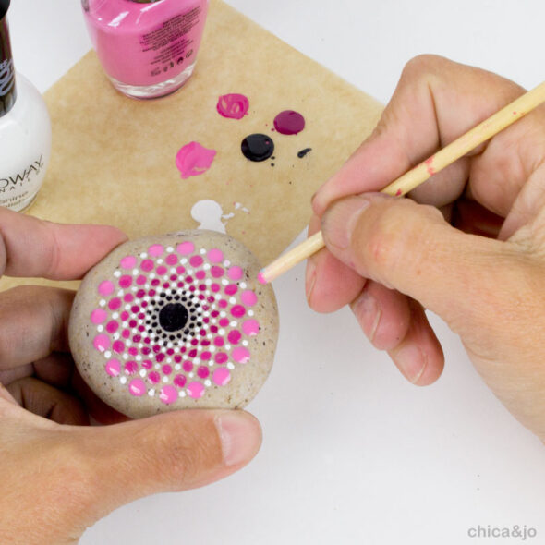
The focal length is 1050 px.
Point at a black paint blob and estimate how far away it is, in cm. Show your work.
Location: (258, 147)
Opposite edges: (240, 147), (273, 147)
Span in the image = 273 - 240 = 33 px
Real span ≈ 1.1 cm
Depth = focal length · real span / span in the image = 1050 · 1.1 / 33 = 35.0 cm
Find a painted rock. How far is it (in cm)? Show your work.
Location: (175, 324)
Opposite edges: (69, 341), (276, 309)
Span in the image = √((276 - 69)² + (341 - 309)²) = 209 px
Real span ≈ 5.8 cm
Depth = focal length · real span / span in the image = 1050 · 5.8 / 209 = 29.1 cm
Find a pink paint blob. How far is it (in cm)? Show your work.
Location: (194, 160)
Opposite edges: (177, 167), (214, 150)
Span in the image = √((214 - 177)² + (167 - 150)²) = 41 px
Real span ≈ 1.4 cm
Depth = focal length · real span / span in the image = 1050 · 1.4 / 41 = 35.9 cm
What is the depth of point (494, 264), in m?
0.262
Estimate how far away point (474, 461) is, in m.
0.325
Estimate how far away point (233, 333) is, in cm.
28.9
